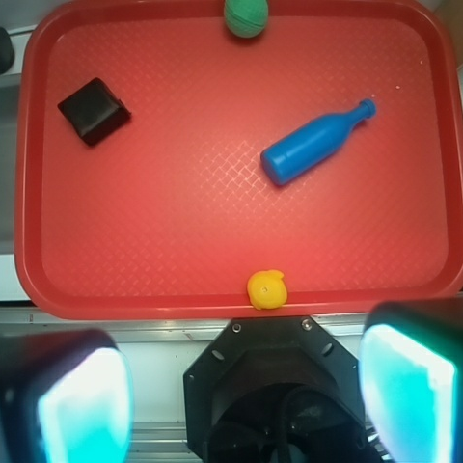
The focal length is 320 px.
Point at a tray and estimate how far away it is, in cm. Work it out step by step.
Pixel: (38, 174)
Edge pixels: (245, 40), (245, 316)
Size in the image = 316 - 40 = 276 px
True size ≈ 25.7 cm
Distance from the camera = focal length * true size / size in the image = 320 * 25.7 / 276 = 29.8 cm
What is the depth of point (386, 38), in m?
0.306
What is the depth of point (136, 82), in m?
0.290
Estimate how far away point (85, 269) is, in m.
0.277
